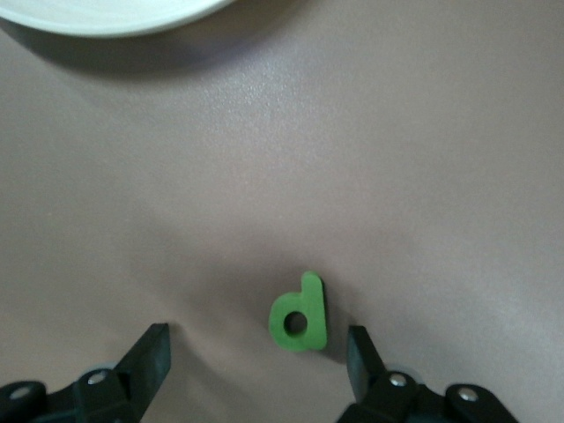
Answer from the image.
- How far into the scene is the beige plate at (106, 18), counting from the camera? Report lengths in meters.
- 0.135 meters
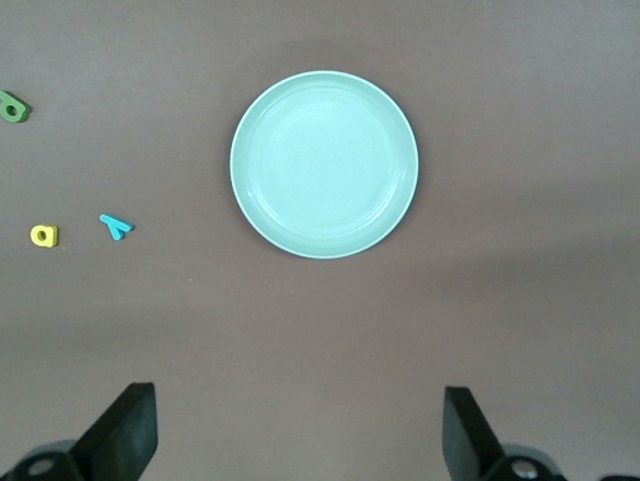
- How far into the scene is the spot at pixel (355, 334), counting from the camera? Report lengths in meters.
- 0.587 meters
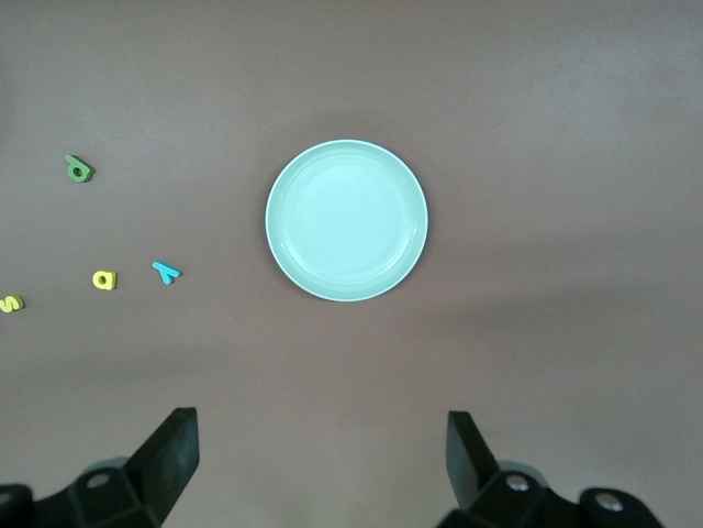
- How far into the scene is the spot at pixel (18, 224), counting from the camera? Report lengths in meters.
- 0.540 meters
